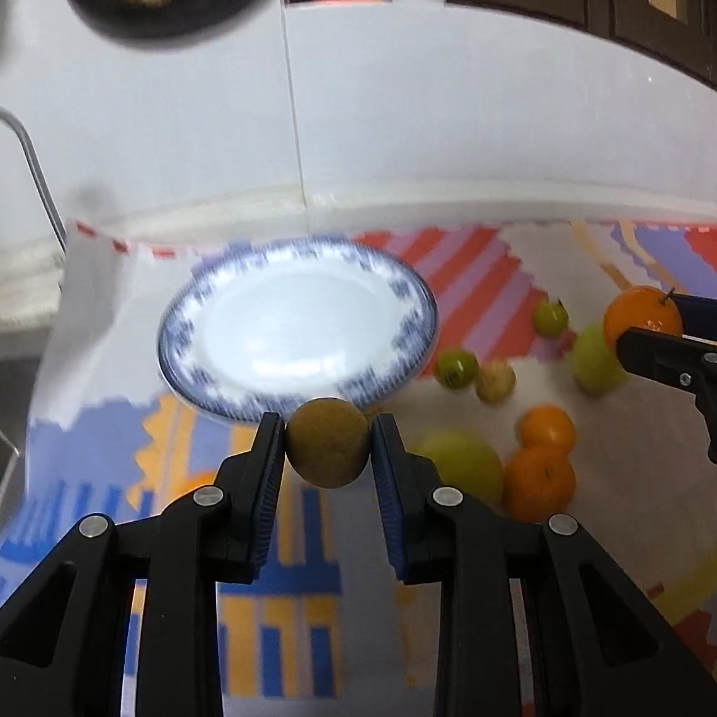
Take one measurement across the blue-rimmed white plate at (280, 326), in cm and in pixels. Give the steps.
Physical span ≈ 21.6 cm
Opposite edges: (158, 345), (436, 309)
Span in the image = sqrt((436 - 158)^2 + (345 - 309)^2) = 280 px
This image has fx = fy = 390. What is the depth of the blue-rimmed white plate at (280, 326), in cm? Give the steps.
Depth = focal length * physical span / span in the image = 390 * 21.6 / 280 = 30.1 cm
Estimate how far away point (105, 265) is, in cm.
33.1
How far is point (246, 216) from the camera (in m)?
0.38
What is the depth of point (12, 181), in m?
0.32
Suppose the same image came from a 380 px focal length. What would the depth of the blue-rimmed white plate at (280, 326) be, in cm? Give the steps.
Depth = focal length * physical span / span in the image = 380 * 21.6 / 280 = 29.3 cm
